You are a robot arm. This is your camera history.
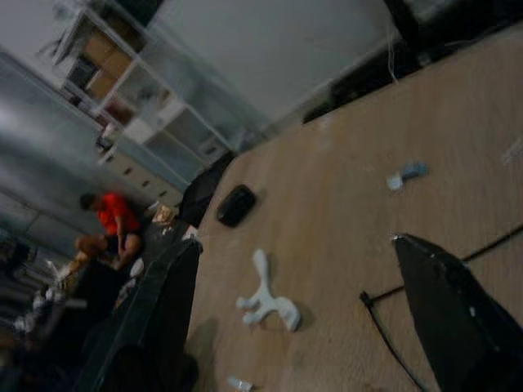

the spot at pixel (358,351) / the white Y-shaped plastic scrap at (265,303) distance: 110 mm.
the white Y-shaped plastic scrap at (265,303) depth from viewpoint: 320 mm.
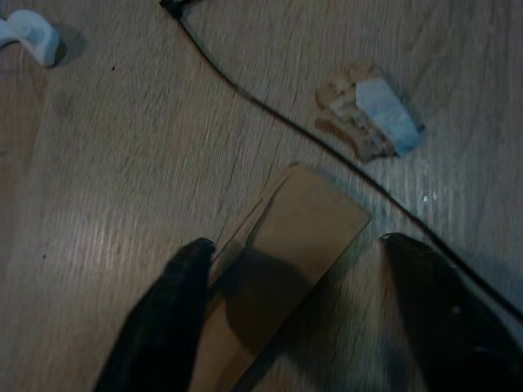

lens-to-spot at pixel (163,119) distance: 131 mm.
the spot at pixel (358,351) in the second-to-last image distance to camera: 230 mm.
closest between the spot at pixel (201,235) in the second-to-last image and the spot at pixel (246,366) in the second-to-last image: The spot at pixel (246,366) in the second-to-last image.
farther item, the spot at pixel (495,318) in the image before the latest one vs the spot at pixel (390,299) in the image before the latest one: The spot at pixel (390,299) in the image before the latest one.
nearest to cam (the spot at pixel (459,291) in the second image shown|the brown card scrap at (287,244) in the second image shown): The spot at pixel (459,291) in the second image shown.
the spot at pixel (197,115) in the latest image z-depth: 130 mm.
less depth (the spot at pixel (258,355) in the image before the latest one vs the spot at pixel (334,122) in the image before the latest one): The spot at pixel (258,355) in the image before the latest one.
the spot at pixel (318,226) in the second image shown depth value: 113 mm.
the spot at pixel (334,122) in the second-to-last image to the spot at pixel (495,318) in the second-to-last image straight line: 379 mm.
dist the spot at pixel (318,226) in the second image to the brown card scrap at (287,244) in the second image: 12 mm.
